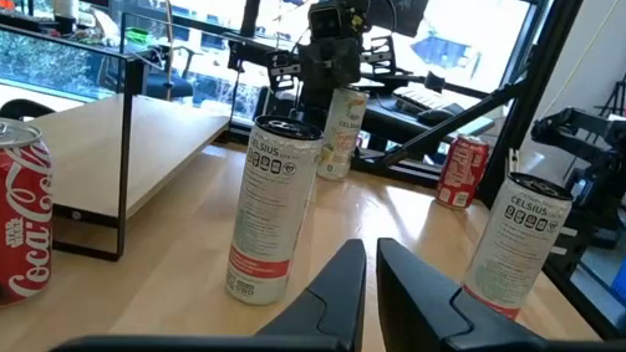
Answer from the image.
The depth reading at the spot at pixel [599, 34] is 120.5 inches.
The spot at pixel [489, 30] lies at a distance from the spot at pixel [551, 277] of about 130.5 inches.
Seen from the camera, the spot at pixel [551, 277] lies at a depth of 20.9 inches.
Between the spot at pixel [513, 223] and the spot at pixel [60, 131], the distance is 19.9 inches.
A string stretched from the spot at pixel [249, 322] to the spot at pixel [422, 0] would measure 51.6 inches.
